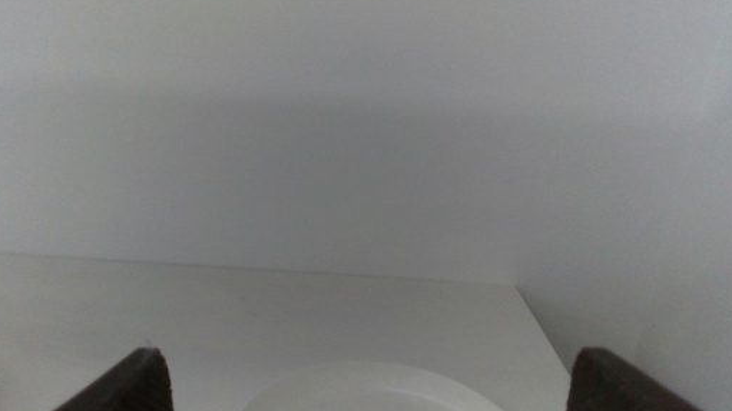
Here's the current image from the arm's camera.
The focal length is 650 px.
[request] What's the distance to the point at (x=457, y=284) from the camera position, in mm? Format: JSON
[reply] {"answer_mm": 682}
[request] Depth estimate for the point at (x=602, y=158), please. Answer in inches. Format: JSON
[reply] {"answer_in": 25.8}
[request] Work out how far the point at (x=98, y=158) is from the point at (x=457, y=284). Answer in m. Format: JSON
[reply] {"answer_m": 0.385}
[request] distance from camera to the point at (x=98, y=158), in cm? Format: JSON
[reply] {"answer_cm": 62.9}
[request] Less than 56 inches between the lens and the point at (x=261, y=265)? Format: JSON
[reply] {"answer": true}
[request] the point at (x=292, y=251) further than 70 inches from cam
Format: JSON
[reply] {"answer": false}
